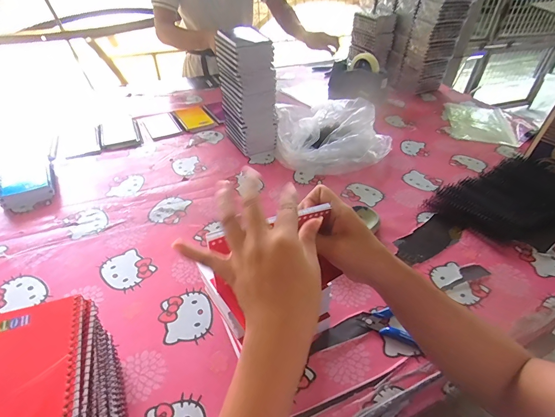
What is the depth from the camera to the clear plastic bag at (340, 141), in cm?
82.4
